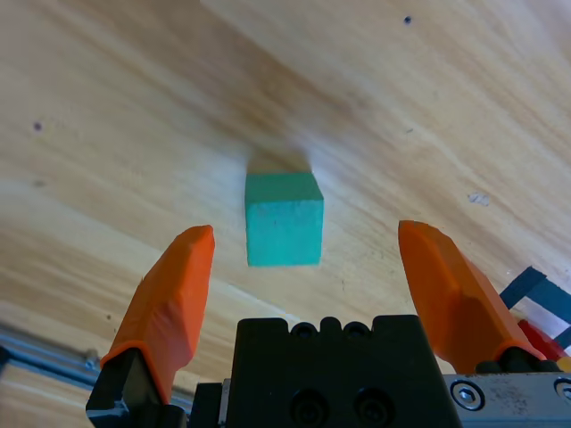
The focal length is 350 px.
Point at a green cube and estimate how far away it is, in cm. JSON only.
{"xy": [284, 202], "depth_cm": 17.7}
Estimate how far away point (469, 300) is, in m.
0.096
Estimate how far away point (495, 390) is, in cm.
7.1
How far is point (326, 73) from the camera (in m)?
0.189
